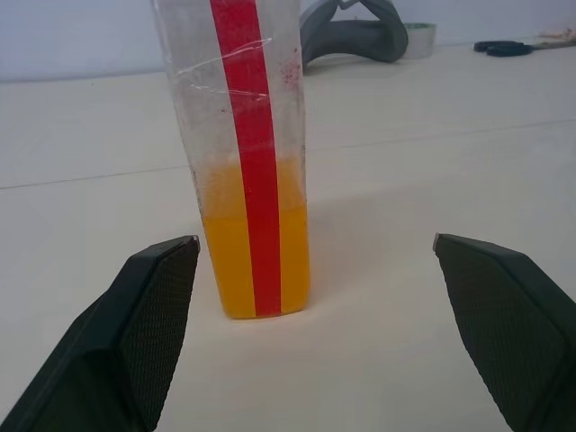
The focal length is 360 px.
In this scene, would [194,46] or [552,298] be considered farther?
[194,46]

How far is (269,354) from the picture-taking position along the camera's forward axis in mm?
145

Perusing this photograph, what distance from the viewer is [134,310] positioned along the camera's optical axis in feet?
0.207

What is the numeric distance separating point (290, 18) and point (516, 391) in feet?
0.369

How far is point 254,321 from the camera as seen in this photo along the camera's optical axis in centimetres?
16.0

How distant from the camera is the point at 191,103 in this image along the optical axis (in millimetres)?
118

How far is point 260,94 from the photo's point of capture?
0.388 ft

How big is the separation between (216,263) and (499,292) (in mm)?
106

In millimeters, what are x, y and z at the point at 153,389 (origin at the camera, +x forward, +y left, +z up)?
(69, 26, -34)

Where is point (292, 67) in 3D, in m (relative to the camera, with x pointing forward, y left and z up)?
(0.116, -0.001, 0.049)

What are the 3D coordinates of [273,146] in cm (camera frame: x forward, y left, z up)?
(12.7, 0.5, 2.5)

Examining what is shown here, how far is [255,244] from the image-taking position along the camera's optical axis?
0.144 meters

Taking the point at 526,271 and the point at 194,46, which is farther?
the point at 194,46

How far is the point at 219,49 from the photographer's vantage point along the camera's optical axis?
0.363ft

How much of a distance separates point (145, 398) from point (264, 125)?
89 millimetres

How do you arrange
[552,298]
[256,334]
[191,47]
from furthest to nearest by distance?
[256,334] > [191,47] > [552,298]

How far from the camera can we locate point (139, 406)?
0.064 m

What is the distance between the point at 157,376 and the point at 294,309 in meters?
0.097

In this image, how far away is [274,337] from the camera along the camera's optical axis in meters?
0.152

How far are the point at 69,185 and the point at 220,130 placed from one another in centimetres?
20.6

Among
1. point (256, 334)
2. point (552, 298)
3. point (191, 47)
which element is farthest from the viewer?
point (256, 334)

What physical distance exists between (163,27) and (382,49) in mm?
485
